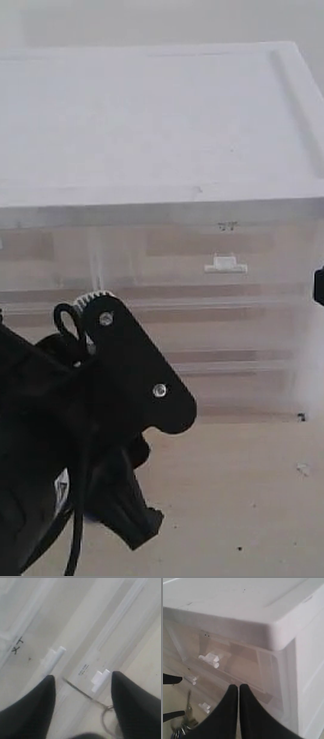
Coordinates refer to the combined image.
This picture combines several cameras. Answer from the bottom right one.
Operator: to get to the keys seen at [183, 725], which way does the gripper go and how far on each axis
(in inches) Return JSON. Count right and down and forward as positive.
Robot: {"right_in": -4.0, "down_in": 6.5, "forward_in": 5.6}
